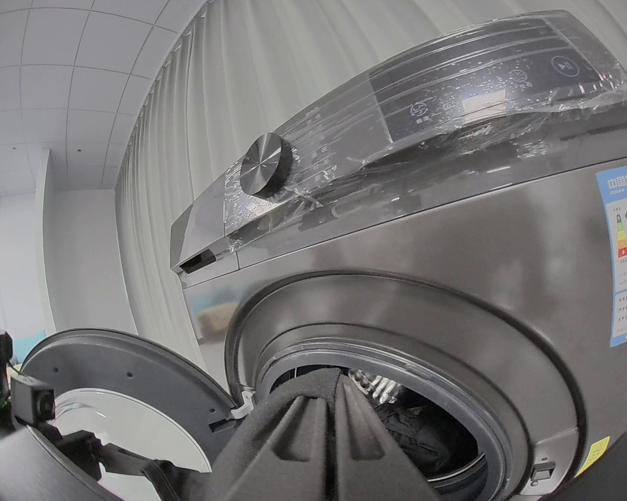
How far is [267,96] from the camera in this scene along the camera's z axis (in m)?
0.777

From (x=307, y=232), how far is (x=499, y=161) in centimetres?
14.5

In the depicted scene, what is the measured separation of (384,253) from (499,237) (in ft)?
0.246

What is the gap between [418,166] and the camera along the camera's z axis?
0.124 metres

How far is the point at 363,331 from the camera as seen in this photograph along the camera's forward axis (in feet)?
0.563

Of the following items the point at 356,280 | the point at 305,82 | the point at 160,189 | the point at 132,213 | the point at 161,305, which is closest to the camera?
the point at 356,280

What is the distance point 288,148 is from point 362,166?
0.075 meters

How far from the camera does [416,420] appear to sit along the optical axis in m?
0.307

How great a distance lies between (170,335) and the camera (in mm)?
1653

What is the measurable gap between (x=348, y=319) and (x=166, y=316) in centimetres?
206.3

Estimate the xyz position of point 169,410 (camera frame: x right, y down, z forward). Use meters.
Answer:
(-0.210, 0.225, 0.233)

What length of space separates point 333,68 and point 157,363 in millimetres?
910

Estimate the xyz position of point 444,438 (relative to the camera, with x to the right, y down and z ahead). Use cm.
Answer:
(22.9, 33.2, 26.6)

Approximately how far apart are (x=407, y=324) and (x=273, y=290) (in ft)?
0.434

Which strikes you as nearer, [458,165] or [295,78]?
[458,165]

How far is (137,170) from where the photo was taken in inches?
74.86

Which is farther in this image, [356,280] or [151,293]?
[151,293]

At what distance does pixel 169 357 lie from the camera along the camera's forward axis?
0.264m

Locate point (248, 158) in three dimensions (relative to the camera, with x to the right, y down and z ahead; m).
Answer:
(-0.064, -0.092, 0.205)

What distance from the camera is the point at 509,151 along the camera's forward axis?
92 millimetres

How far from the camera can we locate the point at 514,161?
0.300 feet

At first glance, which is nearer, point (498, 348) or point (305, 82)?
point (498, 348)

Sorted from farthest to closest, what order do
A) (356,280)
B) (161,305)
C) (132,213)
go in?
(132,213), (161,305), (356,280)
